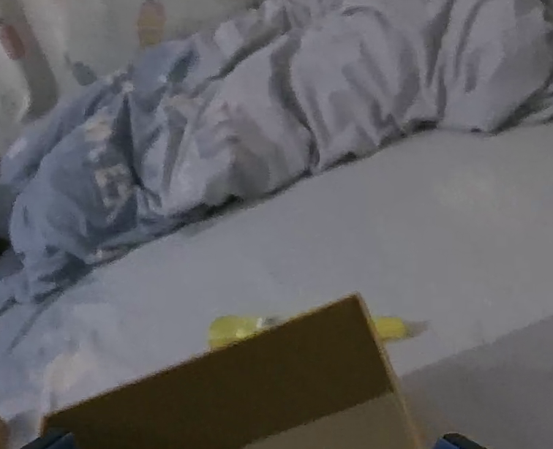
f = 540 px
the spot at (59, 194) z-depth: 39.1 in.
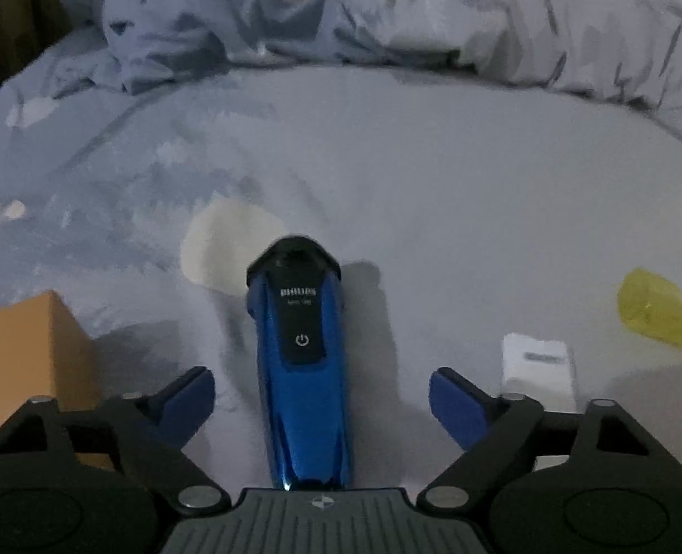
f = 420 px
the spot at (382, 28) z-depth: 17.6 in.
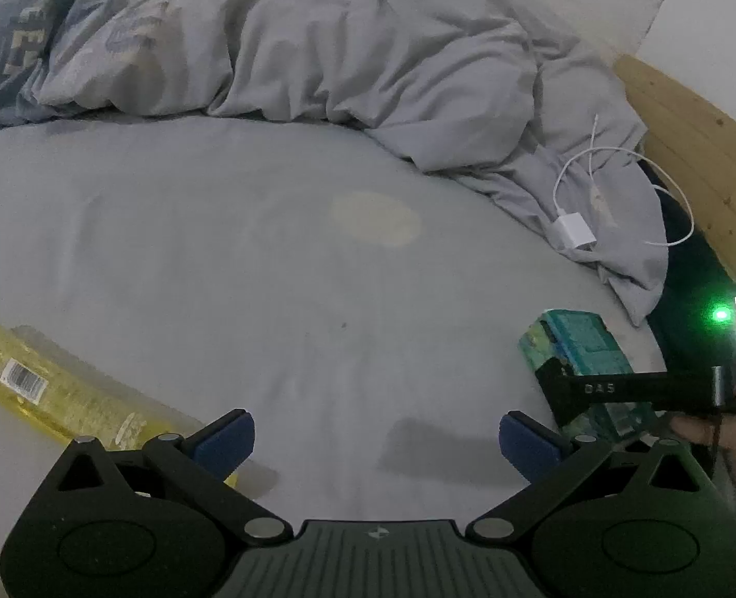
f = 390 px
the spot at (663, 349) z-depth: 16.8 in.
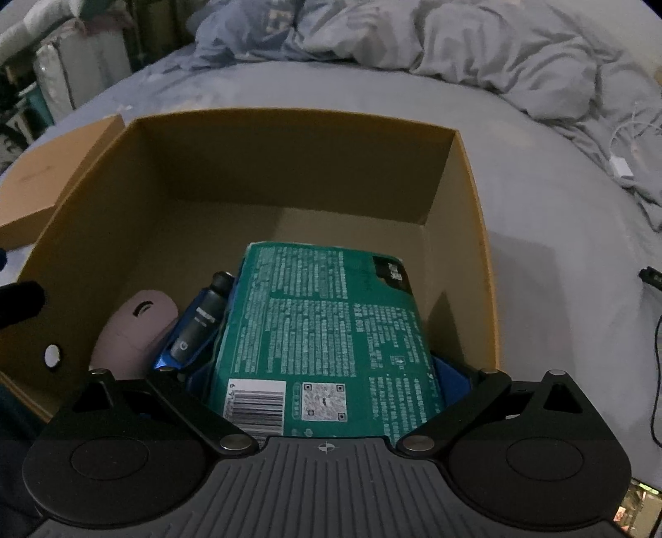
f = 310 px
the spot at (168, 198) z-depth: 12.3 in.
